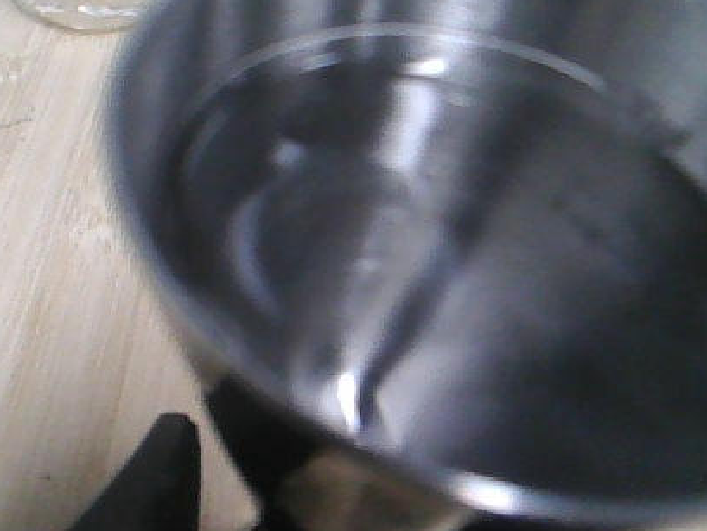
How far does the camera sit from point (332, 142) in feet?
0.327

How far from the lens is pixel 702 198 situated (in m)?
0.091

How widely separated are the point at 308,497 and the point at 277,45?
0.155 ft

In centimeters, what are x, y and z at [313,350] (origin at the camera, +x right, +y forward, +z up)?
(-0.5, 11.0, -1.1)

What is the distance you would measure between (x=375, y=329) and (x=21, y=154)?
125mm

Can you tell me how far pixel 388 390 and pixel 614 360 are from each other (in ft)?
0.097

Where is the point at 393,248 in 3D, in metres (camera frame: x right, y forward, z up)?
(0.005, 0.106, 0.002)

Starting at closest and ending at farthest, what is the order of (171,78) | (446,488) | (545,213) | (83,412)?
(446,488), (171,78), (545,213), (83,412)

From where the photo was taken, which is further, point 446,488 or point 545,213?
point 545,213

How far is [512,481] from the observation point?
9.5cm

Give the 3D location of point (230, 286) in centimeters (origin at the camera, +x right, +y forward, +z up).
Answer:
(-1.5, 10.1, -0.2)

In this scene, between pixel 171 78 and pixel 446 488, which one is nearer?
pixel 446 488

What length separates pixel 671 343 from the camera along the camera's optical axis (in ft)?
0.295

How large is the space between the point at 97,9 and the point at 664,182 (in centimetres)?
18.9

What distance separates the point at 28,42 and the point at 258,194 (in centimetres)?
15.5

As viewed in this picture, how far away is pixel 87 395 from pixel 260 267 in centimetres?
7.7

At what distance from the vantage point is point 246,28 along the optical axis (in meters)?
0.084

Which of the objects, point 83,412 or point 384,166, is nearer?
point 384,166

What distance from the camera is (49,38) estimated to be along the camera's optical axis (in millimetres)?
226

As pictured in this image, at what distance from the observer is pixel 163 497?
8.9 cm

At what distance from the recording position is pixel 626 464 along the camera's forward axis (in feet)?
0.295

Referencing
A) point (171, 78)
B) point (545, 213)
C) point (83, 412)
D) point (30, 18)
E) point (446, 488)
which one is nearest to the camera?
point (446, 488)

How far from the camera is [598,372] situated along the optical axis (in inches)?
3.75
